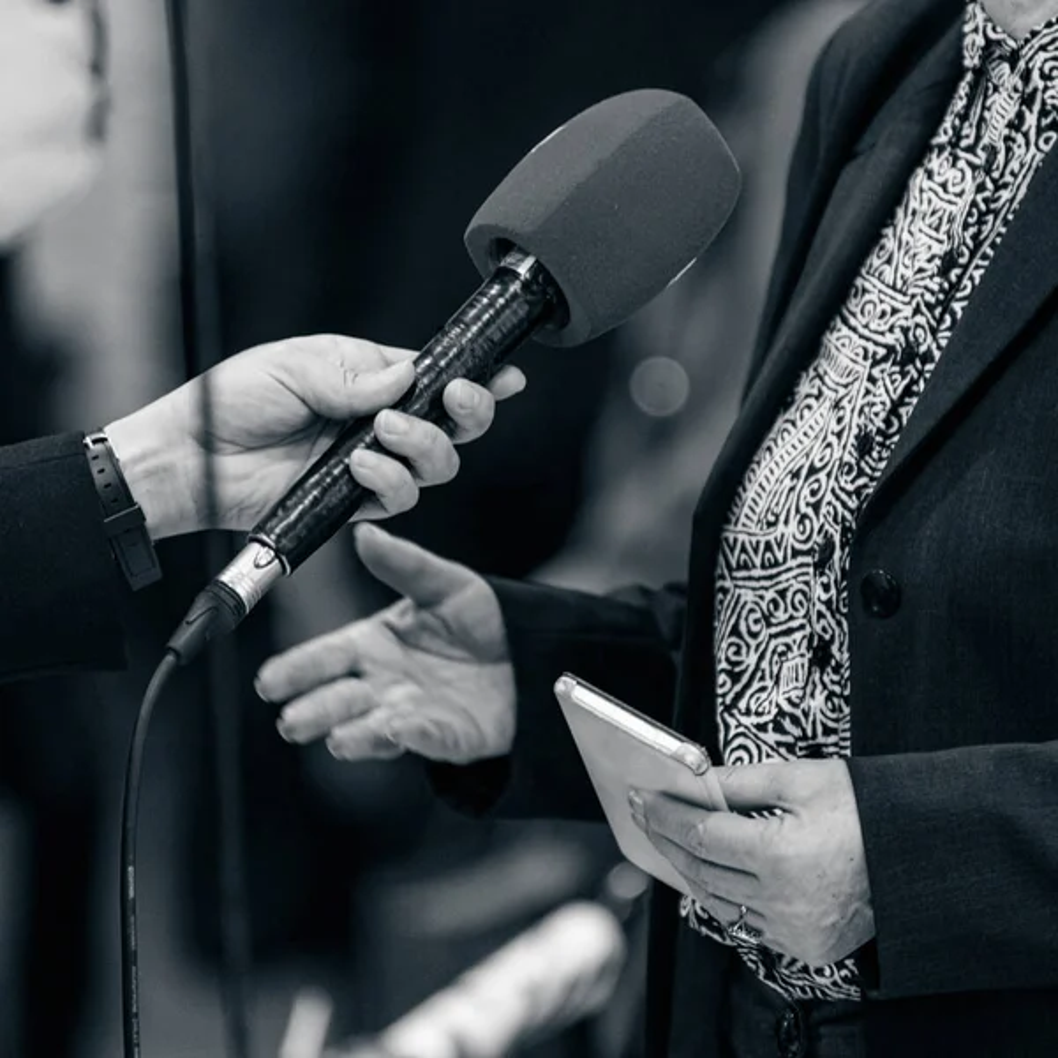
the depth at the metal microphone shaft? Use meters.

About 0.898 m from the camera.

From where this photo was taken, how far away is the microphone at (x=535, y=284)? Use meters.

It's about 0.928 m away.

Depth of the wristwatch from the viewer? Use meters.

About 0.996 m from the camera.

